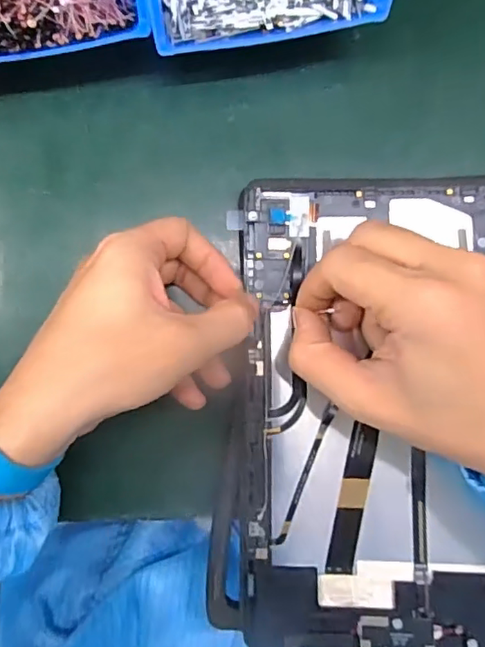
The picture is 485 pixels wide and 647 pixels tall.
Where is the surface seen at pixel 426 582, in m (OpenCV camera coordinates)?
(0.089, 0.130, 0.304)

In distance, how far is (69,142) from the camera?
316mm

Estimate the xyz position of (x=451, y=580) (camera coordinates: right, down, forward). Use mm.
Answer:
(101, 128, 304)

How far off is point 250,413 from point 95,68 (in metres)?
0.220

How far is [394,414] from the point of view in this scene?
10.01 inches

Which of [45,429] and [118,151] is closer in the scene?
[45,429]

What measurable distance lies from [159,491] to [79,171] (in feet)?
0.651

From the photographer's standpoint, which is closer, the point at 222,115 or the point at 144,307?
the point at 144,307

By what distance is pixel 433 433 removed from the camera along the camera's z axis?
0.823 ft

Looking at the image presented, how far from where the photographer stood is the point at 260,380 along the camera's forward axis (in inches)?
11.76

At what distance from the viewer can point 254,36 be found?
29.9 centimetres

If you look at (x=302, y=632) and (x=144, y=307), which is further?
(x=302, y=632)

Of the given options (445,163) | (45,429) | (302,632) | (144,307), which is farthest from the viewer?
(445,163)

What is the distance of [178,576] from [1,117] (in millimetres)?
308

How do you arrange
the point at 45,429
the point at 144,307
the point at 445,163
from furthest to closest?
the point at 445,163 → the point at 144,307 → the point at 45,429

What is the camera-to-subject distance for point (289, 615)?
29.9 cm

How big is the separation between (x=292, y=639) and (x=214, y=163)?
0.262m

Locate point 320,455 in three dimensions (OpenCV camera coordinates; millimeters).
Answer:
(38, 68, 303)

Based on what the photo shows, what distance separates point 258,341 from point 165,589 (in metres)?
0.174

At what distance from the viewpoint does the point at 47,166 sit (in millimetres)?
316

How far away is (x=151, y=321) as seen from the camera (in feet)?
0.797

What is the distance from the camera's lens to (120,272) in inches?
9.79

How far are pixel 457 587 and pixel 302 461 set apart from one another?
0.315 feet
